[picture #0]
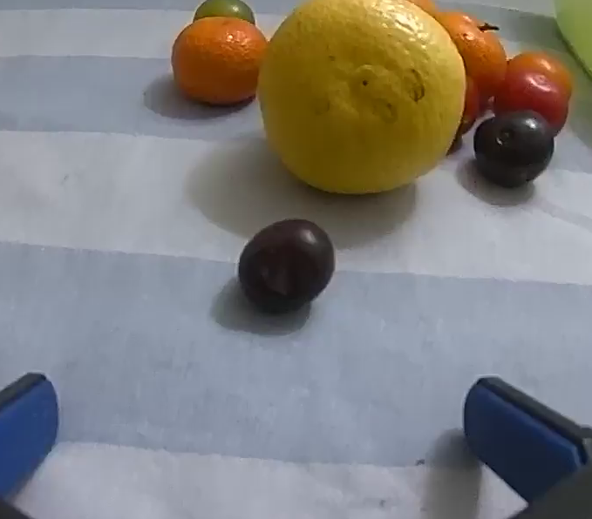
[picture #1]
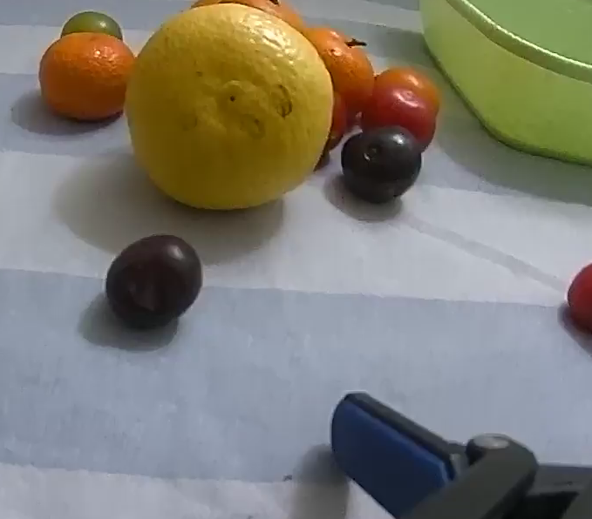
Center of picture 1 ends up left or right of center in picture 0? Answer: right
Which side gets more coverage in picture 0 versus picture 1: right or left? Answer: left
